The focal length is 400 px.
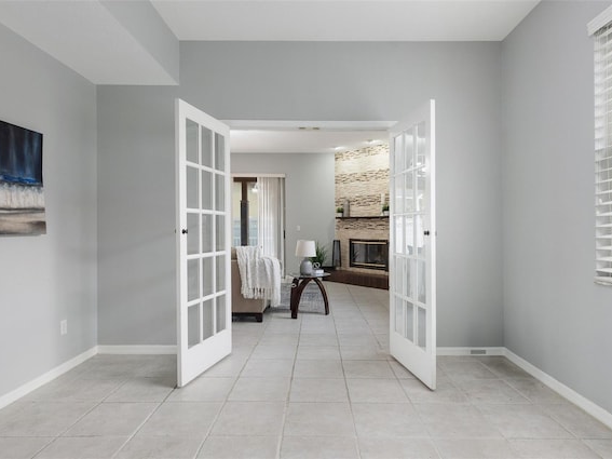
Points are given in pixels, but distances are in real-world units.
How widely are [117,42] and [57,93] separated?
30.0 inches

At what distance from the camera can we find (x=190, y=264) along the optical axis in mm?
2987

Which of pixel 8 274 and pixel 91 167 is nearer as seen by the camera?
pixel 8 274

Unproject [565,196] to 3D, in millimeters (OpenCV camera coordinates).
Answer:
(1727, -223, 2663)

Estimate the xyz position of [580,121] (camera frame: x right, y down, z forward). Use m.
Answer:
(1.72, -0.68, 2.51)

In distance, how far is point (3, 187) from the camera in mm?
2496

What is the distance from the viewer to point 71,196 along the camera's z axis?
3.24 m

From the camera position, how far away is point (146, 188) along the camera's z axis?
11.7ft

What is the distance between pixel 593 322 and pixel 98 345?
383 cm

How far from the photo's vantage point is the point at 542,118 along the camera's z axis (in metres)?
2.91

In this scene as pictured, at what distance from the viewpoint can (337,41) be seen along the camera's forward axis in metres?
3.55

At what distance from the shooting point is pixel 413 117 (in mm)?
3072

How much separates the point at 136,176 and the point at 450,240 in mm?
2887

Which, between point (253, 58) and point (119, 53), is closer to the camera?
point (119, 53)

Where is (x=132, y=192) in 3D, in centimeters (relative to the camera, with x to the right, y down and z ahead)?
(-158, -33, 356)

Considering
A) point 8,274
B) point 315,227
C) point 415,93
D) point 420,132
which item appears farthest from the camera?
point 315,227

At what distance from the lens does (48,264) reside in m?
2.95

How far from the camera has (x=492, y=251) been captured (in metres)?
3.54

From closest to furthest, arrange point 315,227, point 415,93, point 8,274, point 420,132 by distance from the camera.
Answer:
point 8,274, point 420,132, point 415,93, point 315,227

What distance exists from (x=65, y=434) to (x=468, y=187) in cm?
345

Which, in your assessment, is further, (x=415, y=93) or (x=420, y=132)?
(x=415, y=93)

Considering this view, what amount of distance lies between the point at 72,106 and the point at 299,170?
19.3 ft

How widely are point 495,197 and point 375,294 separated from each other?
12.2 feet
